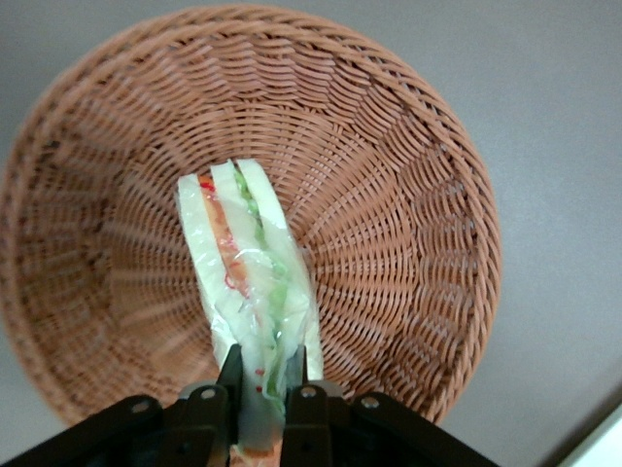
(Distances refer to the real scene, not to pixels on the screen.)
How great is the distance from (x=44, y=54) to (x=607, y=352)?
0.450m

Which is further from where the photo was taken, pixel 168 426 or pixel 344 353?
pixel 344 353

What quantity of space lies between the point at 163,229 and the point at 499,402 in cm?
28.3

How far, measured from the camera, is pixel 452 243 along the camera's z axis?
0.231 metres

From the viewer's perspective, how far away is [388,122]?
0.725 feet

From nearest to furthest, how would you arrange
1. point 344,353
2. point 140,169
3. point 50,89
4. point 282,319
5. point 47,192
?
point 282,319 → point 50,89 → point 47,192 → point 140,169 → point 344,353

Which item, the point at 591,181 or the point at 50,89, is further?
the point at 591,181

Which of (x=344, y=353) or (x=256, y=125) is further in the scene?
(x=344, y=353)

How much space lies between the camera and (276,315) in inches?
6.05

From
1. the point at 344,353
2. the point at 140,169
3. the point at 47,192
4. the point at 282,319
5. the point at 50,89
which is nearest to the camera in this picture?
the point at 282,319

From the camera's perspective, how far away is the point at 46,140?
0.667 feet

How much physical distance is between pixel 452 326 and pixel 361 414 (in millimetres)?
148

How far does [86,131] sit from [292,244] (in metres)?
0.142

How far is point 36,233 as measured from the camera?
222 mm

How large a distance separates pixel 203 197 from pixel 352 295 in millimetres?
121

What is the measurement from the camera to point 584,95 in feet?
0.818

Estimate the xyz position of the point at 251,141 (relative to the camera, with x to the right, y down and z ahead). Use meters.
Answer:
(-0.040, -0.063, 0.244)

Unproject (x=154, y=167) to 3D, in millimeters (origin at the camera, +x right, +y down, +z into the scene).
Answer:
(-104, -46, 246)

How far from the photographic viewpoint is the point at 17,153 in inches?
7.96

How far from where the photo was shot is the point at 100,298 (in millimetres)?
261

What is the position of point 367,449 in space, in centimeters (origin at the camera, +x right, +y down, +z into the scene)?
(1.5, 5.9, 10.5)

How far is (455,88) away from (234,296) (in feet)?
0.650

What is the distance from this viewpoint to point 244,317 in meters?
0.154
